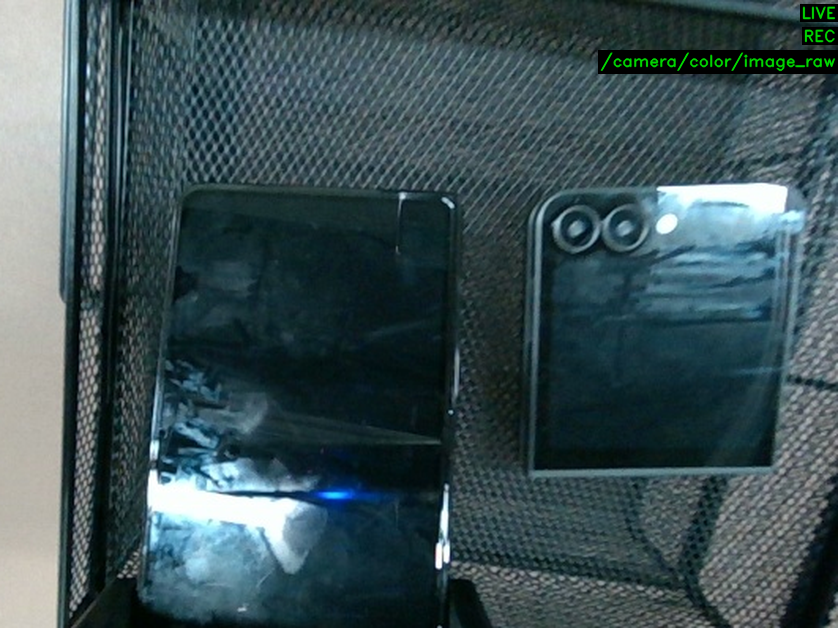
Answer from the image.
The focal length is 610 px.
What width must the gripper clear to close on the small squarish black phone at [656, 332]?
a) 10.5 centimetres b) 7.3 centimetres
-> b
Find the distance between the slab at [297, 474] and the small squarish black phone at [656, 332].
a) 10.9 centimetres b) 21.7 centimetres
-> a
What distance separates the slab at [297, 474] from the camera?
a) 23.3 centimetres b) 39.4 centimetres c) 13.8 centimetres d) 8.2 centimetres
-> c
